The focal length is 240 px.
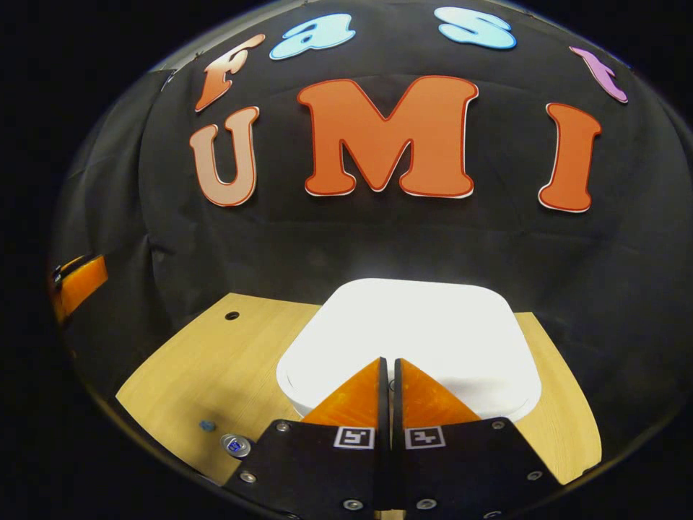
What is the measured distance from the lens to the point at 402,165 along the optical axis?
38.9 cm

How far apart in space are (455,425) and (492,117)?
0.50 metres

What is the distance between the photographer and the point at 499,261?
1.389 feet

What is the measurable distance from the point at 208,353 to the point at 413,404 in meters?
0.53

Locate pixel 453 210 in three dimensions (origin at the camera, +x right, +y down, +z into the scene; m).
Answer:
(0.206, -0.112, 0.406)

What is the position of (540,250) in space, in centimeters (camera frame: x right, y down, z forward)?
(42.1, -2.9, 37.6)

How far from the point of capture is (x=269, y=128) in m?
0.43

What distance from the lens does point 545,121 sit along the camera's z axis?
243 millimetres

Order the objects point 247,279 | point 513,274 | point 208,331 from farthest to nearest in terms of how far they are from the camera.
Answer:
point 247,279, point 208,331, point 513,274

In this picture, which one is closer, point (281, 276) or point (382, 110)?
point (382, 110)

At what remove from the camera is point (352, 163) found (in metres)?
0.42

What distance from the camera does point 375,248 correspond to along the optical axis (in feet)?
1.64

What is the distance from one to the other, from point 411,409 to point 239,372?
0.43m

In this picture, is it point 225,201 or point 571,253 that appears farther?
point 225,201

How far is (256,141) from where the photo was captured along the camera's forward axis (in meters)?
0.45

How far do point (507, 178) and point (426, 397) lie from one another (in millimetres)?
447

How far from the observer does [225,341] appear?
48.1 cm

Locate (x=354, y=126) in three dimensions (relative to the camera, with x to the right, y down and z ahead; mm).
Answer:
(3, -291, 375)

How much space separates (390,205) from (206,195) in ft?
1.74

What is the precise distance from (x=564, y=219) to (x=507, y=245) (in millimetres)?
162

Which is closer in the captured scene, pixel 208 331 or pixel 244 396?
pixel 244 396

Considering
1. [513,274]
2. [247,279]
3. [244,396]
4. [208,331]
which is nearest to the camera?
[244,396]

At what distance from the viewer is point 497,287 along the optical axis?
457mm
